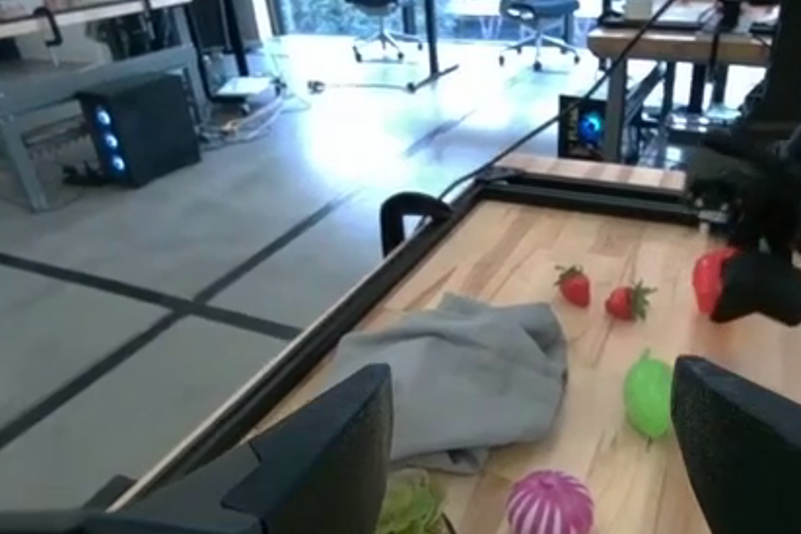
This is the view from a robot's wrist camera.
Q: what sideways move puts the gripper in line with the round green cabbage-like toy at column 648, row 379? A rough figure will do.
A: 128 millimetres right
Q: Could you work out how far sideways the hand must move to line up with the grey cloth at column 475, row 356? A rough figure will do.
A: 8 millimetres left
Q: What lateral offset separates the purple striped ball at column 549, row 501 from the gripper's fingertips? A rough figure will do.
A: 38 millimetres right
Q: I'd like the distance from the camera to the round green cabbage-like toy at column 648, row 379. A rough figure will do.
A: 495 millimetres
